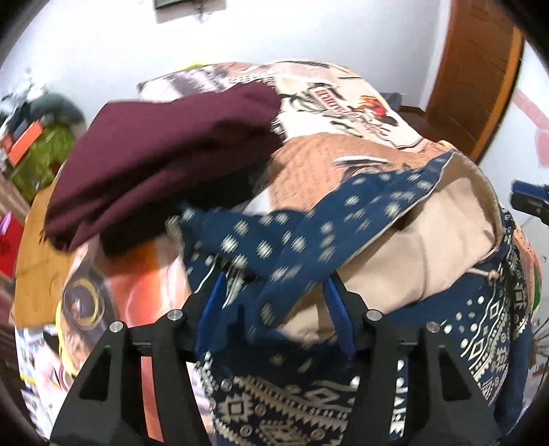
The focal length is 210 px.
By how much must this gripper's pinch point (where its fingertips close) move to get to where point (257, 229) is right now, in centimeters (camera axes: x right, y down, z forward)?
(-1.5, -2.9, 4.9)

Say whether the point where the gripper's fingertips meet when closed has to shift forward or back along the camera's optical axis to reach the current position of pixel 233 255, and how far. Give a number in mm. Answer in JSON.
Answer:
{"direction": "forward", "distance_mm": 33}

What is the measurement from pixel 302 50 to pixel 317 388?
1.540 m

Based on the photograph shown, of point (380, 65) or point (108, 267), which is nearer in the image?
point (108, 267)

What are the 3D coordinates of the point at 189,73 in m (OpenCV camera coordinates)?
(-0.231, -0.402, 0.435)

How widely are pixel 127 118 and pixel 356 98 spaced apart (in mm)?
571

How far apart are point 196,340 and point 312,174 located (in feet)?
0.802

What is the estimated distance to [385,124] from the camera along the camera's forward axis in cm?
44.3

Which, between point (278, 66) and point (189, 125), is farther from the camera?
point (278, 66)

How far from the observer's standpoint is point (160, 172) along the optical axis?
0.145 metres

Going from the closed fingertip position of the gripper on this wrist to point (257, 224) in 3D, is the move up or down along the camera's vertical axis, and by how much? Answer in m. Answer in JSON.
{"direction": "up", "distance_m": 0.033}

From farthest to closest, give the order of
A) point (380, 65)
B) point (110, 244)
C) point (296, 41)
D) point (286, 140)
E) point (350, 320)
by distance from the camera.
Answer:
point (380, 65) > point (296, 41) > point (286, 140) > point (110, 244) > point (350, 320)

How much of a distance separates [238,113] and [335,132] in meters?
0.206

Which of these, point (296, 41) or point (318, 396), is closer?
point (318, 396)

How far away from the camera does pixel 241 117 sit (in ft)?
0.524

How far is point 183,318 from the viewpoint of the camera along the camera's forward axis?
0.070m

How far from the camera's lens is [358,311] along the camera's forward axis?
0.077 m

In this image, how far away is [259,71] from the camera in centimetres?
48.2

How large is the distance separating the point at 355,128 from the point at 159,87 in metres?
0.469

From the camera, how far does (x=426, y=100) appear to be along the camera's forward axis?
1.440 meters

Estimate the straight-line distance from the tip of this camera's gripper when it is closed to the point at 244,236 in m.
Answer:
0.054

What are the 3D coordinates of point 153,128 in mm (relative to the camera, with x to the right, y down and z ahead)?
(-109, -84, 153)

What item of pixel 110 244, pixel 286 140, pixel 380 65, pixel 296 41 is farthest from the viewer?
pixel 380 65

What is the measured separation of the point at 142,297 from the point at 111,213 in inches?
4.31

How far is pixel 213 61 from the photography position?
0.953 metres

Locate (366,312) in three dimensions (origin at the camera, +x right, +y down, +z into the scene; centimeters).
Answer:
(3.6, 3.6, 7.3)

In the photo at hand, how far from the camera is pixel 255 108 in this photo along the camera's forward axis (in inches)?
6.66
